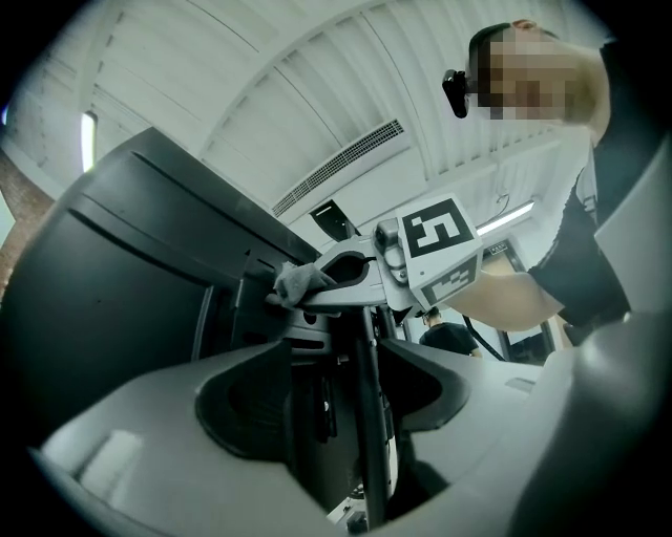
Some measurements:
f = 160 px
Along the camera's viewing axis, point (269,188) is 1.536 metres out.
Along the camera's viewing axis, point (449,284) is 0.119 metres out.
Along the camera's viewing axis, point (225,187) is 0.296 metres out.
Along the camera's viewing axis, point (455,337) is 1.093 metres out.
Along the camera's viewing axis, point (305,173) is 1.448 metres out.
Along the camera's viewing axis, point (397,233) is 0.148 metres out.
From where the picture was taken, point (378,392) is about 0.223 metres away.
